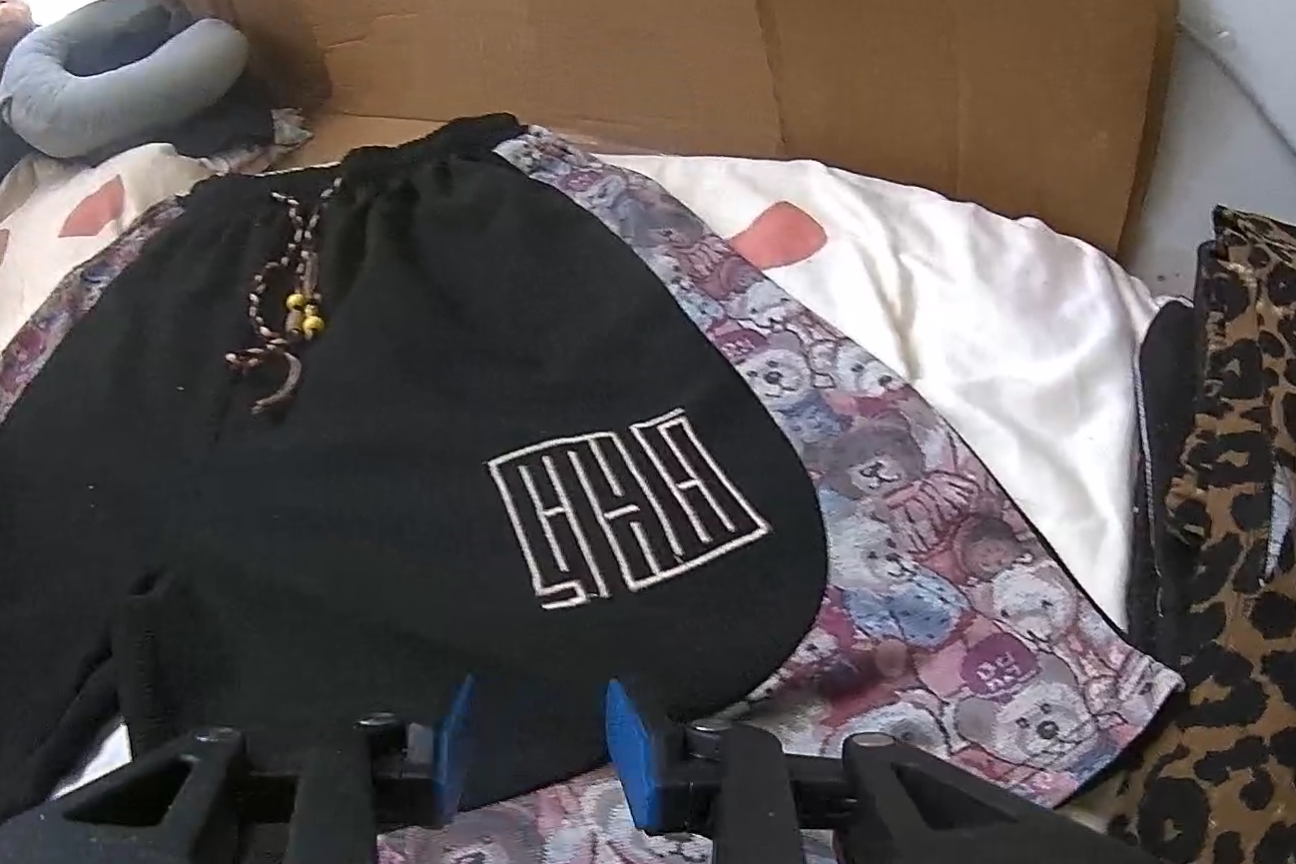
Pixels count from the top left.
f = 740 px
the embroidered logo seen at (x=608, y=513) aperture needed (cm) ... 8.0
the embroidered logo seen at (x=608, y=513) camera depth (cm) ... 26.4
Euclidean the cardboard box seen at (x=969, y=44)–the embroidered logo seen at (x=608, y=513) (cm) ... 31.4
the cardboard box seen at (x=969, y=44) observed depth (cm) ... 28.2
